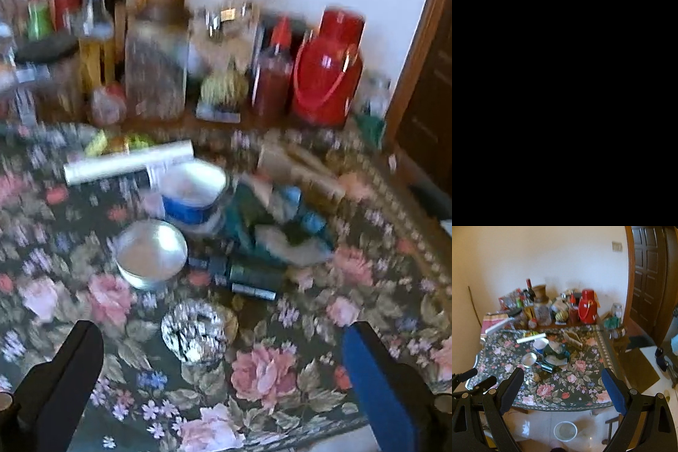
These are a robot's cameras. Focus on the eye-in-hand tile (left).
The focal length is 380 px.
Need the closer of the round metal tin located at 151,254 and the crumpled foil ball located at 194,329 to the camera. Tell me briefly.
Answer: Should be the crumpled foil ball.
How broad is the crumpled foil ball located at 194,329? (Unit: inches) Tell me briefly.
Answer: The crumpled foil ball located at 194,329: about 2.4 in.
Any idea how wide the round metal tin located at 151,254 is? (Unit: inches) Tell me briefly.
Answer: About 2.9 in.
Calculate the distance from the round metal tin located at 151,254 to the crumpled foil ball located at 194,329. (Unit: inches) Tell me briefly.
Answer: approx 4.2 in
